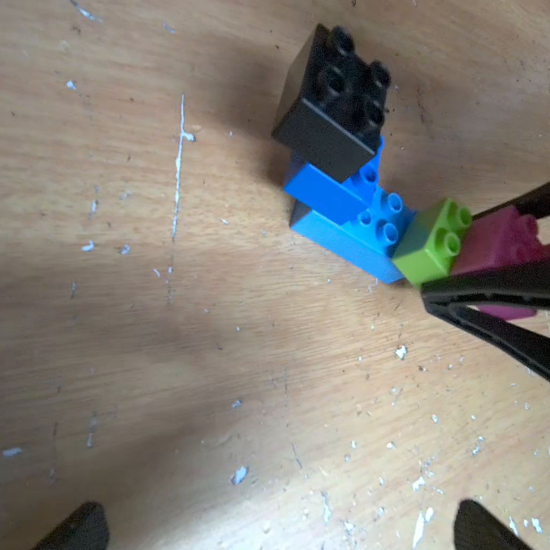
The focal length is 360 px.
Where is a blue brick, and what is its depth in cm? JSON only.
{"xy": [336, 199], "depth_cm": 14.4}
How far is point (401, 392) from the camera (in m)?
0.19
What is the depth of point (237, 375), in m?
0.14
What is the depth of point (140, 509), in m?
0.12
